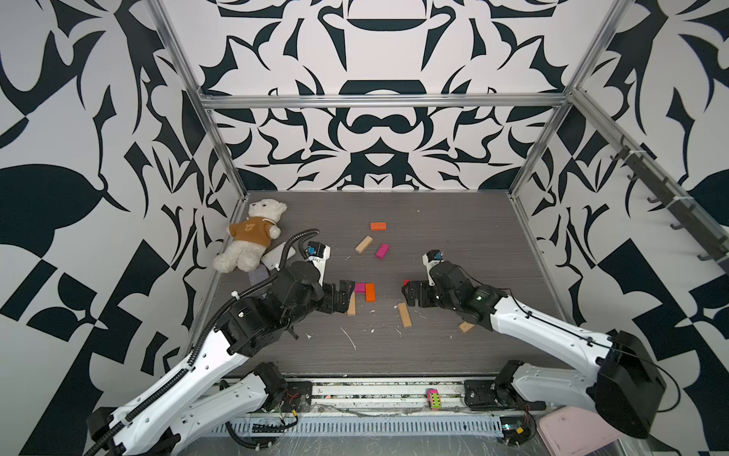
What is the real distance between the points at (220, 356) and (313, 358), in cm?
44.1
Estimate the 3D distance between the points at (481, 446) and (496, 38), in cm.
107.4
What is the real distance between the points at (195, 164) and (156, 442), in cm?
78.3
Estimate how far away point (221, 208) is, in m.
1.12
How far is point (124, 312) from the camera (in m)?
0.67
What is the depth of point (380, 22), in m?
0.79
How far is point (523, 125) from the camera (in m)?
1.04
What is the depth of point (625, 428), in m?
0.43
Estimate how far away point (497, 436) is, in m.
0.71
